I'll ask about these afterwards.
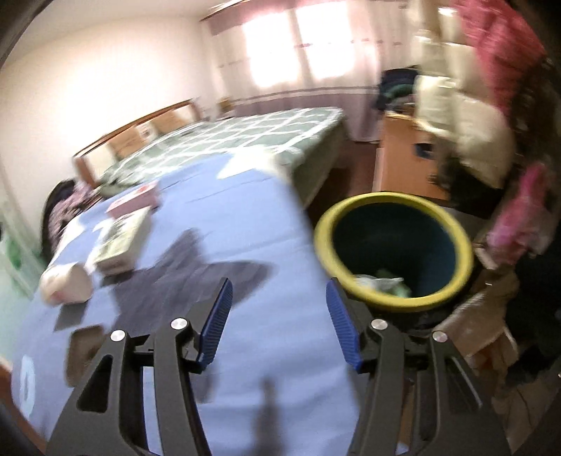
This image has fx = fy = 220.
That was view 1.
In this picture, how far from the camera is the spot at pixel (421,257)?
0.347 m
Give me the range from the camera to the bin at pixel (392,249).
0.394 m
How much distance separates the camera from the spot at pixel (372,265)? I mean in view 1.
0.430 m
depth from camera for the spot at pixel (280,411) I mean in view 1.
0.106 m
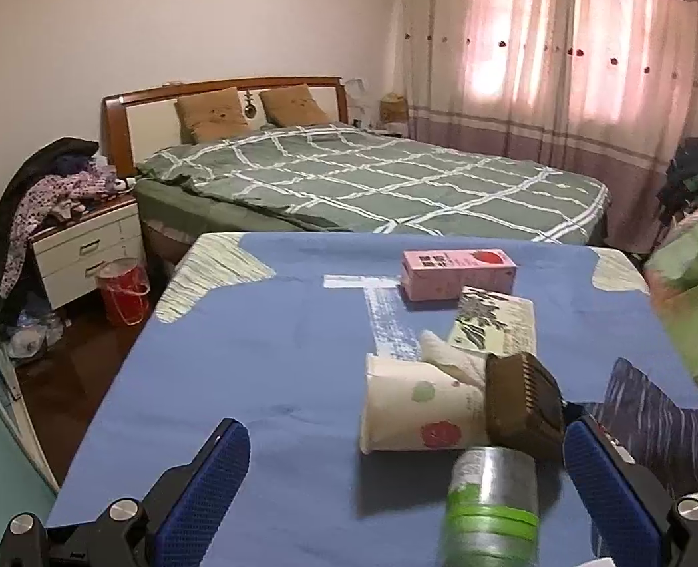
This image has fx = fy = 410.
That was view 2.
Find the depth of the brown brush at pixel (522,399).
0.217 m
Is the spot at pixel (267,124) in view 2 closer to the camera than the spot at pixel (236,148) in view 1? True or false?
false
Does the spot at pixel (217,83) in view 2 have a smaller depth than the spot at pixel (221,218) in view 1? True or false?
false
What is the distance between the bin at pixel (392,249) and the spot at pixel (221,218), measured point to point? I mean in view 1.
0.332 m
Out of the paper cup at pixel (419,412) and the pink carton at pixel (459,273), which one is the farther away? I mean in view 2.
the pink carton
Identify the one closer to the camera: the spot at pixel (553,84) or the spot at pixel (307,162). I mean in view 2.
the spot at pixel (307,162)
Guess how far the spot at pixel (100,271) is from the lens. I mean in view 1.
0.231 m
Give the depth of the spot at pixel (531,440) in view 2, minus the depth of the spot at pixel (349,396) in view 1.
0.098 m
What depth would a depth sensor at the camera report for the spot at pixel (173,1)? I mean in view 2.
1.915 m
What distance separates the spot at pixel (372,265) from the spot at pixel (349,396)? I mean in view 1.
0.362 m
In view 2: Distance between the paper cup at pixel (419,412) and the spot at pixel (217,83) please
2.687 m
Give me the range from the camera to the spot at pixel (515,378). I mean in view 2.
0.230 m
